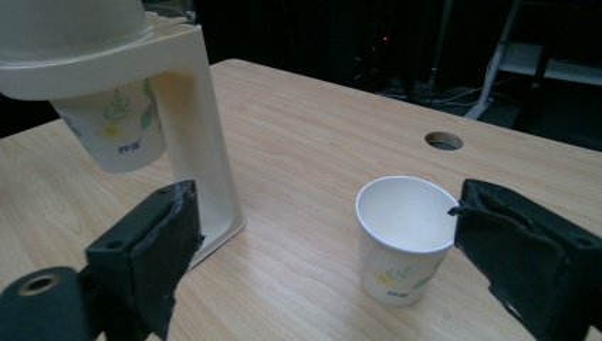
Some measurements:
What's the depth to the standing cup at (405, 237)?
approx. 10.1 in

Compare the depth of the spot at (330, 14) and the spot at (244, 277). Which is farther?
the spot at (330, 14)

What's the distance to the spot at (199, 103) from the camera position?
approx. 9.0 in

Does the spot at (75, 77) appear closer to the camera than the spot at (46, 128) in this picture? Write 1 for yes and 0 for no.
1

